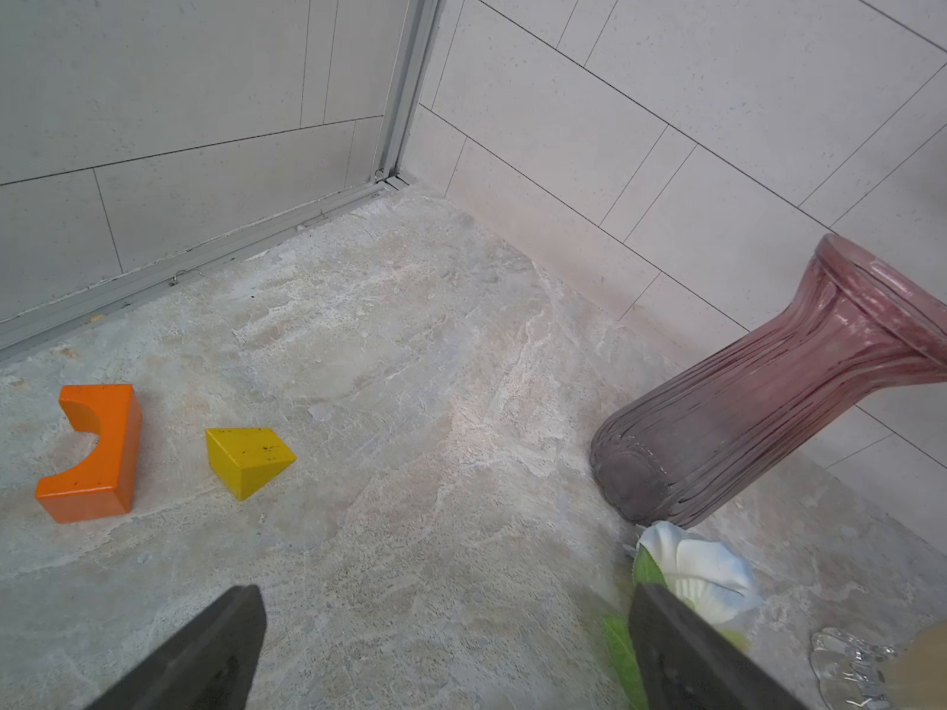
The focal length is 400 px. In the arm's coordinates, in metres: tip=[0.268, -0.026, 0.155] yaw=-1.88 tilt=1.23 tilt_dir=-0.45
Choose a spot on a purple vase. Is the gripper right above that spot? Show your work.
Purple vase: pixel (865, 333)
Going straight down, the gripper lands at: (336, 677)
Gap right in the image ≈ 0.206 m
Gap up in the image ≈ 0.120 m
Image right, in the arm's axes = (cos(yaw), sin(yaw)) = (cos(-1.88), sin(-1.88)) = (-0.304, -0.953)
Image up, in the arm's axes = (-sin(yaw), cos(yaw)) = (0.953, -0.304)
Move = gap right · image right + gap up · image up = 0.206 · (-0.304, -0.953) + 0.120 · (0.953, -0.304) = (0.052, -0.233) m
Goal = tip + move = (0.268, -0.026) + (0.052, -0.233) = (0.320, -0.259) m
Length of the move = √(0.052² + (-0.233)²) = 0.239 m
Lined up (within 0.02 m)? 0.239 ≥ 0.02, so no
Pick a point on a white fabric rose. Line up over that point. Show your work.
White fabric rose: pixel (707, 573)
Going straight down, the gripper lands at: (336, 677)
Gap right in the image ≈ 0.220 m
Gap up in the image ≈ 0.054 m
Image right, in the arm's axes = (cos(yaw), sin(yaw)) = (cos(-1.88), sin(-1.88)) = (-0.304, -0.953)
Image up, in the arm's axes = (-sin(yaw), cos(yaw)) = (0.953, -0.304)
Move = gap right · image right + gap up · image up = 0.220 · (-0.304, -0.953) + 0.054 · (0.953, -0.304) = (-0.015, -0.226) m
Goal = tip + move = (0.268, -0.026) + (-0.015, -0.226) = (0.253, -0.252) m
Length of the move = √((-0.015)² + (-0.226)²) = 0.226 m
Lined up to begin with (within 0.02 m)? 0.226 ≥ 0.02, so no
